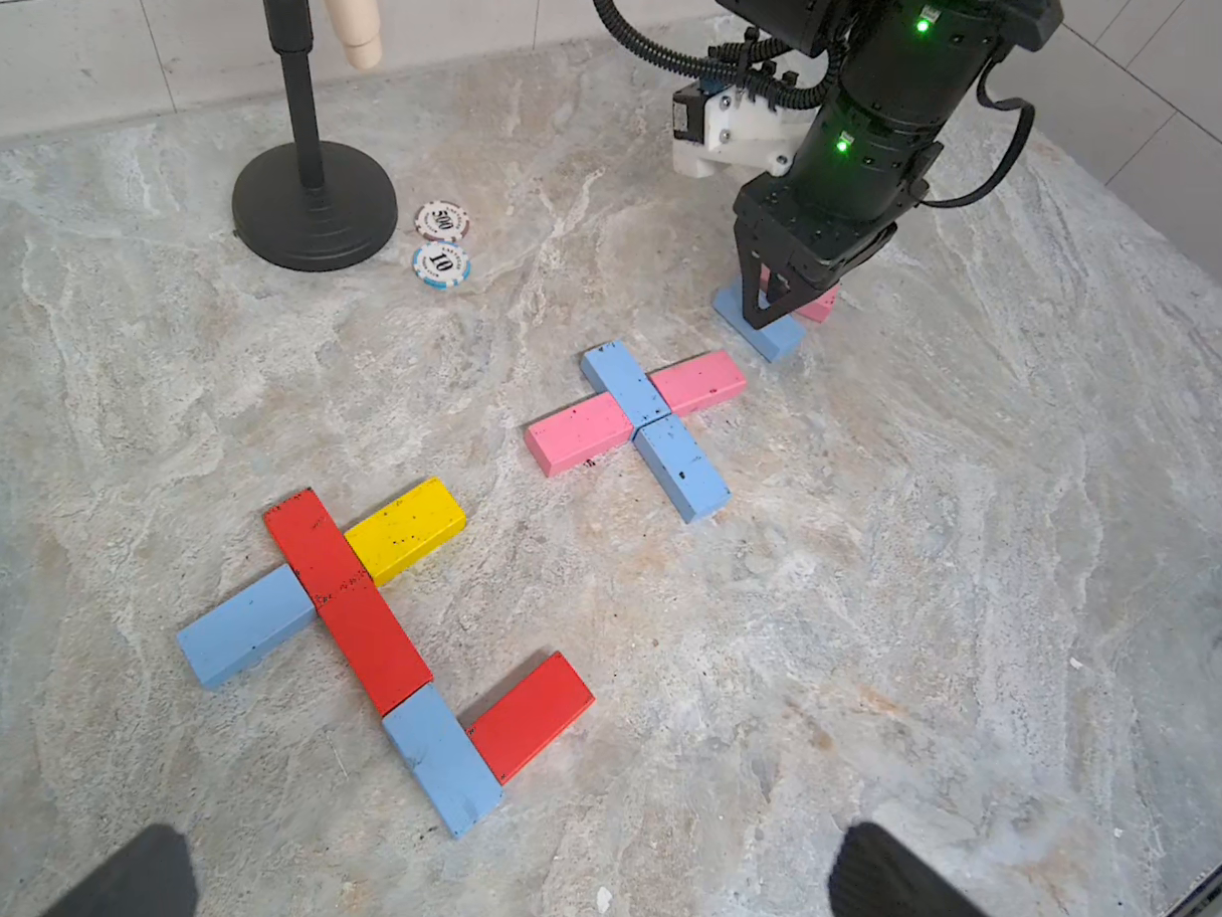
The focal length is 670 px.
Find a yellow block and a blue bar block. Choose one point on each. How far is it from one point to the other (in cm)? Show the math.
Yellow block: pixel (418, 520), depth ≈ 36.8 cm
Blue bar block: pixel (613, 369), depth ≈ 43.3 cm
Gap in the image plane ≈ 14.4 cm
Depth gap = 43.3 - 36.8 = 6.5 cm
Total distance = √(gap in the image plane² + depth gap²) = √(14.4² + 6.5²) = 15.8 cm
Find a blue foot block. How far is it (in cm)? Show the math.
Pixel: (686, 474)
Edges: (653, 423), (712, 512)
Apparent size = √((712 - 653)² + (512 - 423)²) = 107 px
True size ≈ 6.1 cm
Depth = focal length × true size / apparent size = 670 × 6.1 / 107 = 38.2 cm
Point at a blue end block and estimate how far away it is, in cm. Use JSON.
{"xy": [432, 742], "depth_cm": 31.4}
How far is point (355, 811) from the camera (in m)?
0.308
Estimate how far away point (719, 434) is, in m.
0.439
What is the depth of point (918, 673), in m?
0.373
